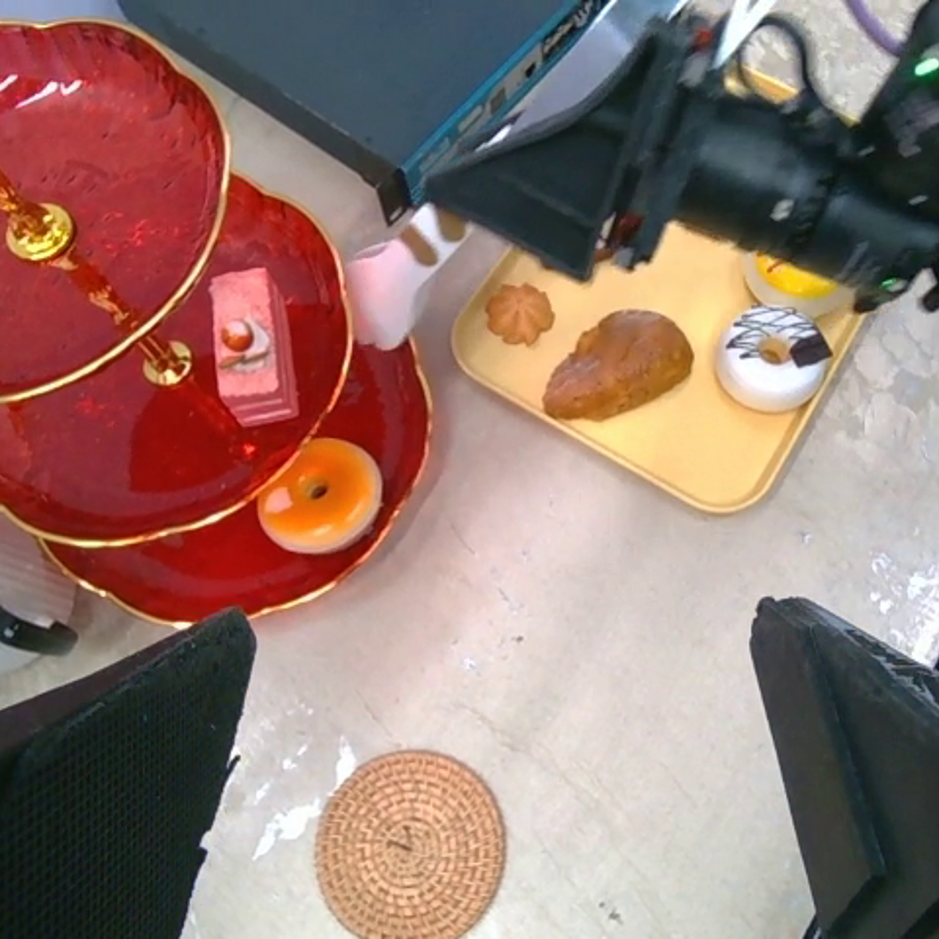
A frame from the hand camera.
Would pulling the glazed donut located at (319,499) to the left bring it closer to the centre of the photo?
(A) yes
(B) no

(B) no

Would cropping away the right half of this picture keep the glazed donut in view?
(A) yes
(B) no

(A) yes

